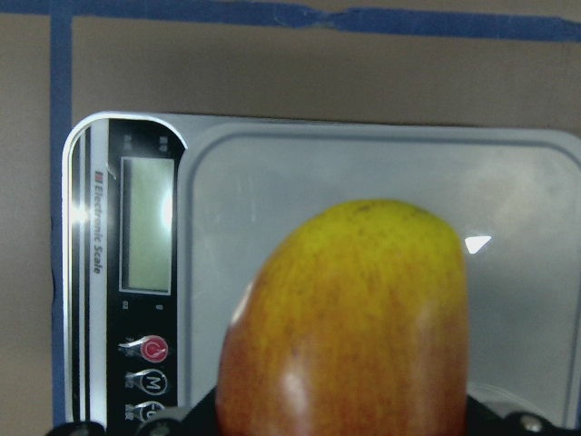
distance the scale seen at x=508, y=183 and the mango seen at x=349, y=328
(1) 9.8 cm (2) 4.7 cm (3) 20.3 cm
-> 1
What's the camera depth reading for the mango seen at x=349, y=328?
(1) 12.3 cm (2) 22.8 cm
-> 1
Please estimate how far the point at x=374, y=164 lies from the point at x=191, y=169.
(1) 4.0 cm (2) 7.6 cm
-> 2
How far away does the scale seen at x=508, y=183 sit from the point where this was shot?
(1) 5.9 cm (2) 17.2 cm (3) 10.1 cm (4) 29.3 cm
-> 2
Guess how far the point at x=199, y=98 is from the lens.
(1) 19.0 cm (2) 30.5 cm
-> 1
Note to self: check how much farther the point at x=116, y=321 is from the camera than the point at x=310, y=265.
(1) 5.9 cm (2) 11.4 cm (3) 22.3 cm (4) 3.0 cm
-> 1
Tell me if the point at x=535, y=64 is beyond 27 cm from the camera.
(1) Yes (2) No
-> 2
If I drew a straight line from the point at x=310, y=265 to the point at x=116, y=321, how long would it be?
(1) 11.1 cm (2) 7.4 cm
-> 1
